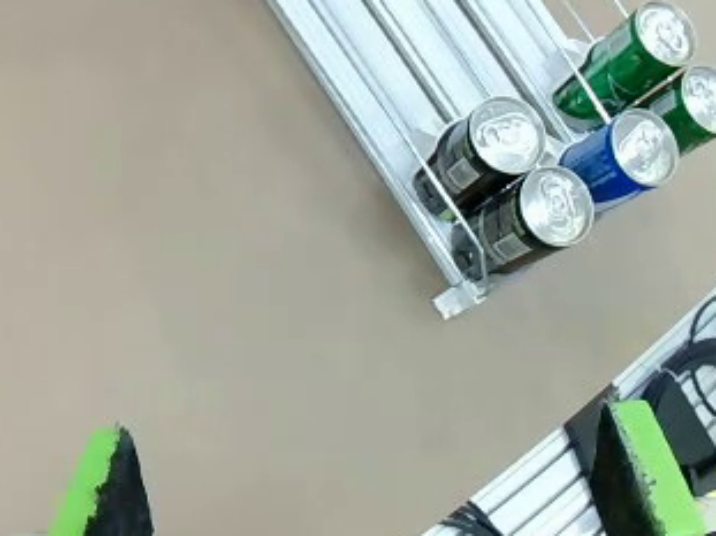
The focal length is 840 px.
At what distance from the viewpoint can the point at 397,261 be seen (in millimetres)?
606

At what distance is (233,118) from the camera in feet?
1.937

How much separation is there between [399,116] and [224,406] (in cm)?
24.9

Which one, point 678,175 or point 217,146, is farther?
point 678,175

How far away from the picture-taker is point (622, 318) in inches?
25.56

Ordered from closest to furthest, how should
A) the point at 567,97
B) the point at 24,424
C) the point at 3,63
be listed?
the point at 24,424 < the point at 3,63 < the point at 567,97

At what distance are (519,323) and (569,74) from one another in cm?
21.4

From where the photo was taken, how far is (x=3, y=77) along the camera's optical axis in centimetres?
54.9

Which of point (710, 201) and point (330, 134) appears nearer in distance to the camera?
point (330, 134)

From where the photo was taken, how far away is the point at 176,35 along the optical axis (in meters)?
0.591

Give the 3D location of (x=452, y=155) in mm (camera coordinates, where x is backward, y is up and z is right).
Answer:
(-525, 71, 60)

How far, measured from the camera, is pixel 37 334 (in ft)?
1.725

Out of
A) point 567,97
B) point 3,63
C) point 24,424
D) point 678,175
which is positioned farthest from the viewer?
point 678,175

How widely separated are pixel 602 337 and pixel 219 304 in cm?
29.9

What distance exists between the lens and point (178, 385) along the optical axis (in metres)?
0.546

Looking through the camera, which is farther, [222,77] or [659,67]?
[222,77]

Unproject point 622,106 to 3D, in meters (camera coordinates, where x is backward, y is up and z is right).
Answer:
(-0.599, 0.118, 0.200)

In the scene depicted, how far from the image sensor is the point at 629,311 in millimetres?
652

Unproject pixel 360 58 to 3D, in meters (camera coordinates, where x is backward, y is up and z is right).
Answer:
(-0.619, 0.158, 0.003)

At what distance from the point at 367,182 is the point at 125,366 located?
8.60 inches

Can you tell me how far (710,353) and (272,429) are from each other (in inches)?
20.07

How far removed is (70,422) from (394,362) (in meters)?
0.228

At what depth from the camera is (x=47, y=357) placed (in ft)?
1.721
